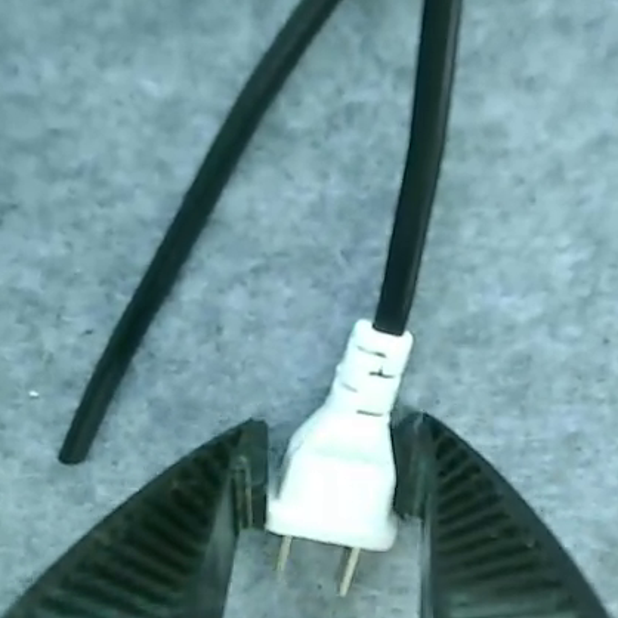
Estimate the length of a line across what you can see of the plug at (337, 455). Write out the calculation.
Real size ≈ 1.8 cm
Edge pixels: (288, 452), (394, 460)
Apparent size = √((394 − 288)² + (460 − 452)²) = 106 px
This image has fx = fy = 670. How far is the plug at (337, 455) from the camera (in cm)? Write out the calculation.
Depth = focal length × real size ÷ apparent size = 670 × 1.8 ÷ 106 = 11.4 cm
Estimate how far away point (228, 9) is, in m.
0.095
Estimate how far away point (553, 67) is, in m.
0.097
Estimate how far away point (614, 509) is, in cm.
12.4
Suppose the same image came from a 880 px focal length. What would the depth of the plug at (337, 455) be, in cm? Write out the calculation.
Depth = focal length × real size ÷ apparent size = 880 × 1.8 ÷ 106 = 14.9 cm
